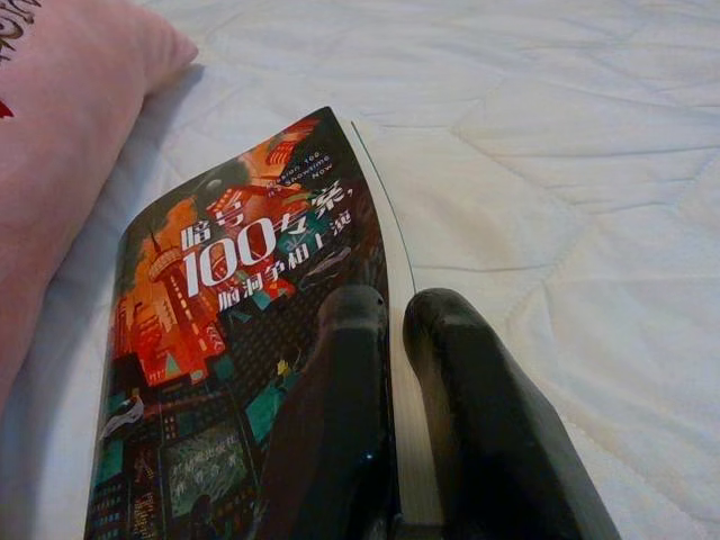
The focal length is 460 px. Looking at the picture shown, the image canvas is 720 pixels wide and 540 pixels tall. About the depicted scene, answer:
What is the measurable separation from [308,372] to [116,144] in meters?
0.218

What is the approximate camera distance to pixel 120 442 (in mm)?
156

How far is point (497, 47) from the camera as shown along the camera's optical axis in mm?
315

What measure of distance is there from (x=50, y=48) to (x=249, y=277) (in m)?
0.156

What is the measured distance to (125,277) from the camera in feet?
0.690

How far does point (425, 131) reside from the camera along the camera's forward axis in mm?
271

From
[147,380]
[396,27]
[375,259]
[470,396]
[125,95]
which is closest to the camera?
[470,396]

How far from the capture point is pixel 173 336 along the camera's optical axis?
6.67 inches

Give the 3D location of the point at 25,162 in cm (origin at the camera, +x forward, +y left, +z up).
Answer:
(18.9, 13.8, 4.3)

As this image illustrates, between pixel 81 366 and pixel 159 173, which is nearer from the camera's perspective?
pixel 81 366

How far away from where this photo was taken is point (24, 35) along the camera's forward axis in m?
0.206

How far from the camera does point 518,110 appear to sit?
27.1 cm

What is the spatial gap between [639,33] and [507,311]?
0.240 m

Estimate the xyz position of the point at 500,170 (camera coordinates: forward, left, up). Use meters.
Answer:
(0.243, -0.075, 0.051)

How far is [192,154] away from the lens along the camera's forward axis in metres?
0.288

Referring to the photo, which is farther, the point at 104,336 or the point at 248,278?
the point at 104,336

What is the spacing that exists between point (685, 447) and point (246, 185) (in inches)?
7.52

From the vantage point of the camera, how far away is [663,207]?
21.4 cm

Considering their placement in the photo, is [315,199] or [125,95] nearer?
[315,199]

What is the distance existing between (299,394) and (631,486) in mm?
133

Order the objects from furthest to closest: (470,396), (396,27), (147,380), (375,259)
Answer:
(396,27)
(147,380)
(375,259)
(470,396)

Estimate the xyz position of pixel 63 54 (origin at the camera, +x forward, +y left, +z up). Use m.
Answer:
(0.219, 0.141, 0.102)

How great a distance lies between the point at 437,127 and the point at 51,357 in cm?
22.6
